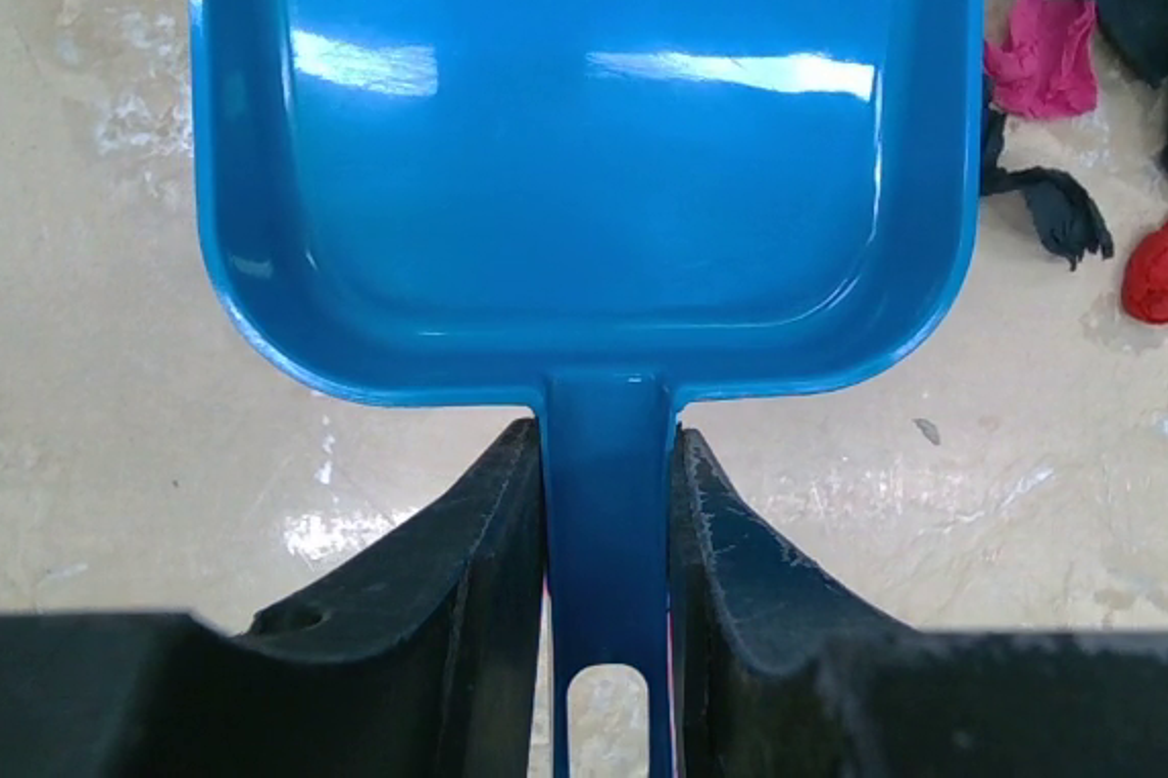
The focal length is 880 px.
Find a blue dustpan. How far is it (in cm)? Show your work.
Location: (585, 21)
Opposite edges: (215, 285), (956, 285)
Size in pixels = 956 - 215 = 741 px
Real size ≈ 10.9 cm
Depth = focal length × real size / size in pixels = 880 × 10.9 / 741 = 12.9 cm
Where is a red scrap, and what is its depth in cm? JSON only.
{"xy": [1166, 258], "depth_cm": 34.9}
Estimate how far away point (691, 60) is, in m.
0.145
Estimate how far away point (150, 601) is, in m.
0.323
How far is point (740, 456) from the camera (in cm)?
34.6
